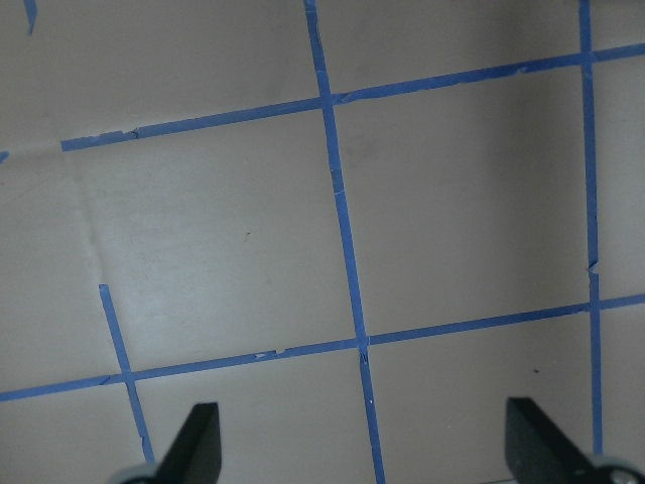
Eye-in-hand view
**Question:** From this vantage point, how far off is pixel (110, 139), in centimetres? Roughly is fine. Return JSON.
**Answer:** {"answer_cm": 43}

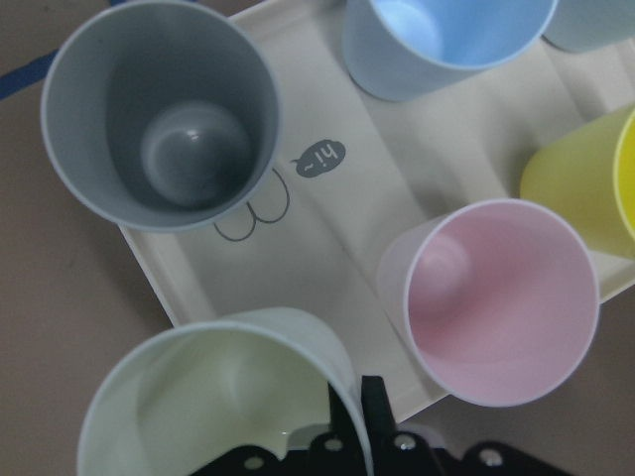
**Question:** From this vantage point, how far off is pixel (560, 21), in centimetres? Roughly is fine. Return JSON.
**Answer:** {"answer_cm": 23}

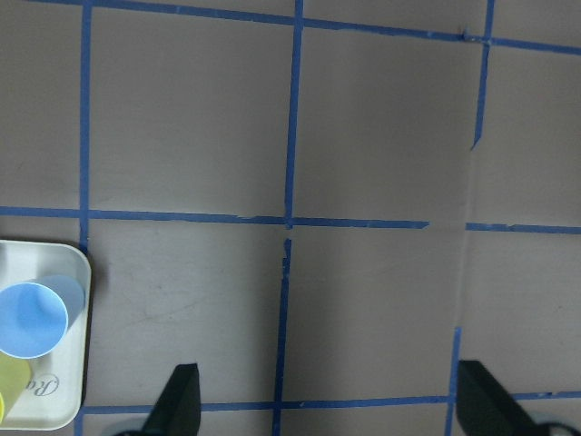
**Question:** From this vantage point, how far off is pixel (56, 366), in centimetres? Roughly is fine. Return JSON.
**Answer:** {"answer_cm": 50}

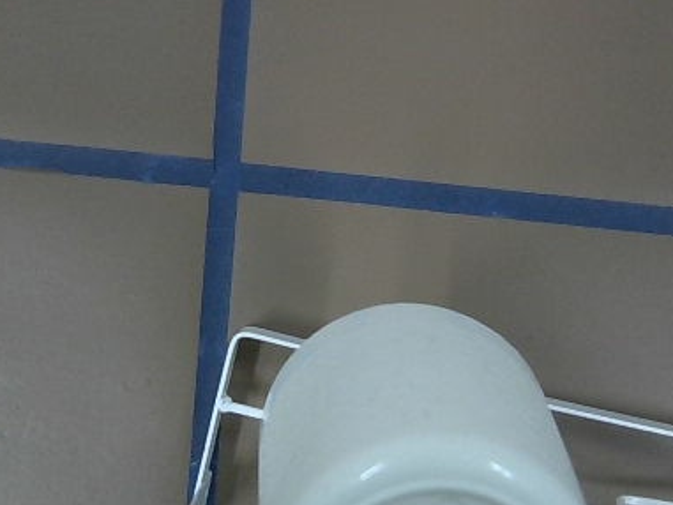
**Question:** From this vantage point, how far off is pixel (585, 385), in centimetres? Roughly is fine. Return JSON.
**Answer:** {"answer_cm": 29}

